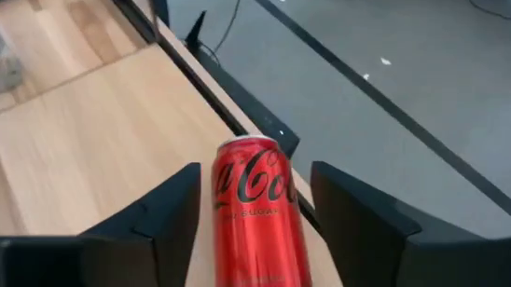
I can touch the red can with my fingertips by moving 1 millimetre to the right, 14 millimetres down and 21 millimetres back.
